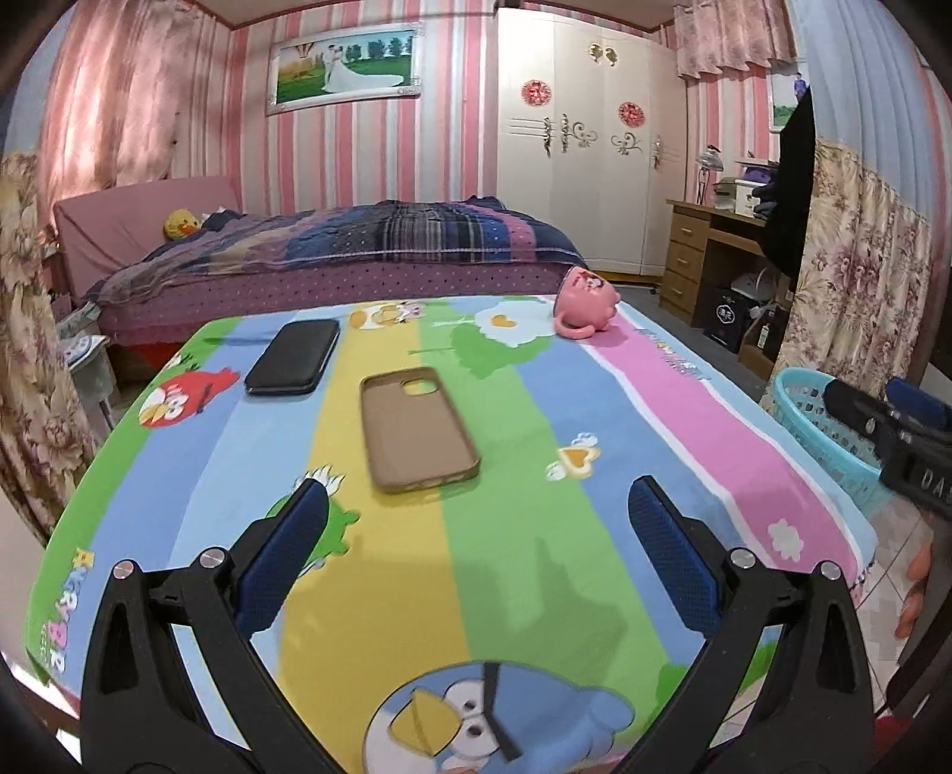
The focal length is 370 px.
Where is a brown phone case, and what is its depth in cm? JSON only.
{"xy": [417, 429], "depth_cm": 28.8}
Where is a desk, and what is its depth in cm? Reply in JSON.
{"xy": [708, 250], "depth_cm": 171.6}
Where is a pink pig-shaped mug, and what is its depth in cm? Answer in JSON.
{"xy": [586, 295], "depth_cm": 44.2}
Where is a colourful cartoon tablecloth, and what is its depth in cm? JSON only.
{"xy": [506, 536], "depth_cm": 20.5}
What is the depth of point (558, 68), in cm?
185.8
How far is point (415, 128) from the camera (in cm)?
247.2
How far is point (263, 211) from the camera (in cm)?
257.6
